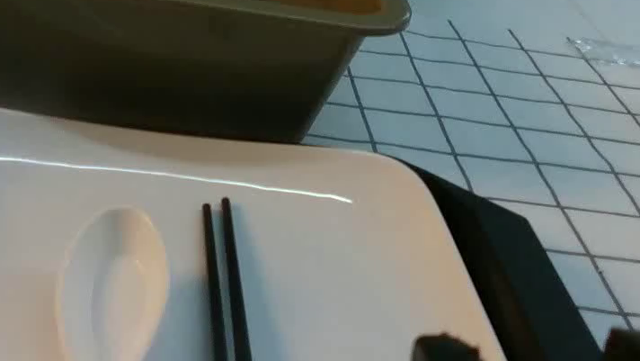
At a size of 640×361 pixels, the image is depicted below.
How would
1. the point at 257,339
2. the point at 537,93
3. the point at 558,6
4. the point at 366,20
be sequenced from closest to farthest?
the point at 257,339 → the point at 366,20 → the point at 537,93 → the point at 558,6

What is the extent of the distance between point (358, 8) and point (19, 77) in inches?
7.25

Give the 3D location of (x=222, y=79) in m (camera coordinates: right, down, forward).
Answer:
(-0.049, -0.051, 0.406)

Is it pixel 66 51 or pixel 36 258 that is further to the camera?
pixel 66 51

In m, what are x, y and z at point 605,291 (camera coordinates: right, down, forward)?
(0.140, 0.055, 0.420)

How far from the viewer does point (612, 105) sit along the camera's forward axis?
59.6cm

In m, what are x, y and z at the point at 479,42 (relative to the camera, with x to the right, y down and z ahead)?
(0.121, -0.105, 0.641)

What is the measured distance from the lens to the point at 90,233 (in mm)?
343

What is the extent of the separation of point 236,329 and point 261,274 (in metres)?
0.036

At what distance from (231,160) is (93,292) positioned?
111 mm

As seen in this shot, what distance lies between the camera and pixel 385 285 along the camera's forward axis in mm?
365

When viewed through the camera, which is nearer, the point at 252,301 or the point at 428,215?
the point at 252,301

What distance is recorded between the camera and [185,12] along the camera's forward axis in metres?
0.367

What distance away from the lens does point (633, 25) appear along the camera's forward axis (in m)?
0.742

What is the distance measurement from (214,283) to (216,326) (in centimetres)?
2.3

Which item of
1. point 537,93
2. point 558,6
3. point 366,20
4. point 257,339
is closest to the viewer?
point 257,339

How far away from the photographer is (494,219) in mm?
399

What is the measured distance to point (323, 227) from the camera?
0.388m

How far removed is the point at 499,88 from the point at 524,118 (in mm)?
38

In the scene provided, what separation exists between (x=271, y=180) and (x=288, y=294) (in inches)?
3.01

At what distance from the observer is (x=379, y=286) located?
1.196 feet

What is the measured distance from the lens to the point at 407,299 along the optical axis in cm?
36.2
